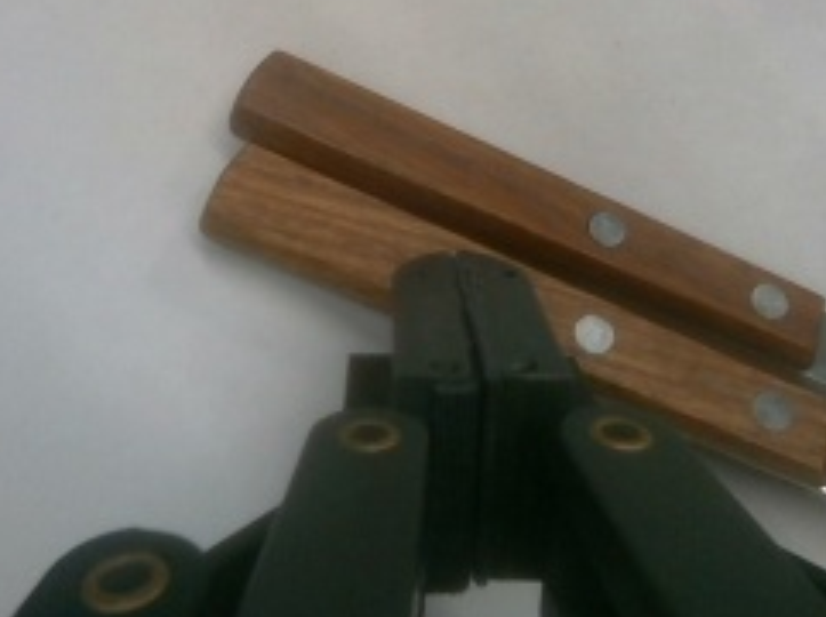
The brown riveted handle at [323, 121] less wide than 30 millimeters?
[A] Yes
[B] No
A
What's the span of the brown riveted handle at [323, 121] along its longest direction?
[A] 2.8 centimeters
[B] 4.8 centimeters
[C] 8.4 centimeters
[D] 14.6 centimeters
C
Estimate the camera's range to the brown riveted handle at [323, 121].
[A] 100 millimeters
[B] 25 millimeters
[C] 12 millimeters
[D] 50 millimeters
A
